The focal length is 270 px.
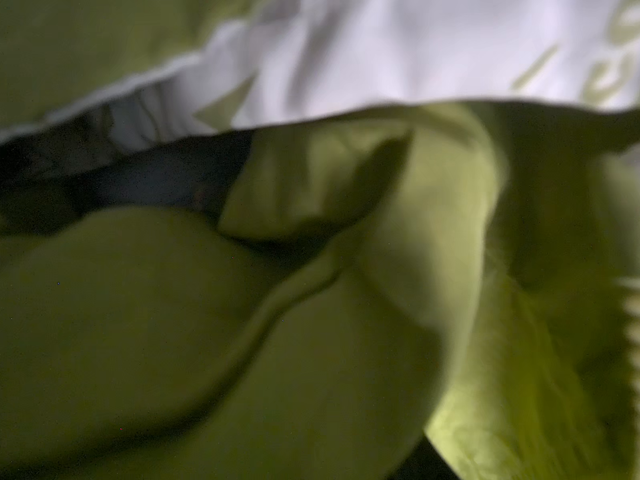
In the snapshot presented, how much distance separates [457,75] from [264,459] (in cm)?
8.6

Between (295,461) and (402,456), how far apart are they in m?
0.02

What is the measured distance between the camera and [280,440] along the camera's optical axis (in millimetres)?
62

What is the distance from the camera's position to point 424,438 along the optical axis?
0.07 meters

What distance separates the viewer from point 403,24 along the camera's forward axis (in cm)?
4.8

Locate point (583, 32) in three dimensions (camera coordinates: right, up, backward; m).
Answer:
(0.048, 0.035, -0.047)

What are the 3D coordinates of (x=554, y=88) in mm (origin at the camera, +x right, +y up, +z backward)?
(48, 29, -53)

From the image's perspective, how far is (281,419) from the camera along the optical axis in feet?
0.21

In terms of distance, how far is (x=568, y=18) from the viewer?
0.04m

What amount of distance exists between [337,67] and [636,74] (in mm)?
57

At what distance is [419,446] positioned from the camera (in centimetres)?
6.6

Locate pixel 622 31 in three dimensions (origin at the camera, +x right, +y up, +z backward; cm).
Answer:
(5.4, 3.5, -4.6)

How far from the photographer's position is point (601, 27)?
46 mm

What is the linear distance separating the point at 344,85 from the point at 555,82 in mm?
42

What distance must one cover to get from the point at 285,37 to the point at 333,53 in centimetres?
1.0

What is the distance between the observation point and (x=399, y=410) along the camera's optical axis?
0.215 ft

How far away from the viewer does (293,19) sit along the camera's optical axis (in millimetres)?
51
